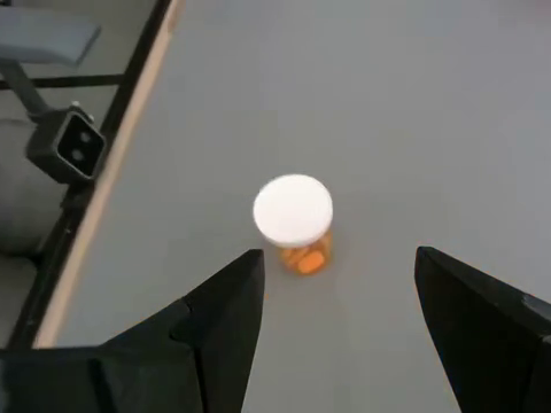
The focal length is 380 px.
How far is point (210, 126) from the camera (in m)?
0.359
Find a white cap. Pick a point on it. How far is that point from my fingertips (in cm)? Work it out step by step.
Where the fingertips would meet: pixel (352, 271), depth ~ 10.9 cm
White cap: pixel (293, 204), depth ~ 23.2 cm
Ahead = object depth - fingertip depth = 23.2 - 10.9 = 12.3 cm
Right of the fingertips ~ -2.5 cm
Down from the fingertips ~ -2.0 cm
Distance = sqrt(ahead**2 + right**2 + down**2) = sqrt(12.3**2 + (-2.5)**2 + (-2.0)**2) = 12.7 cm
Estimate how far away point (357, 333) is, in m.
0.254
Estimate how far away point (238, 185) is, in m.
0.323
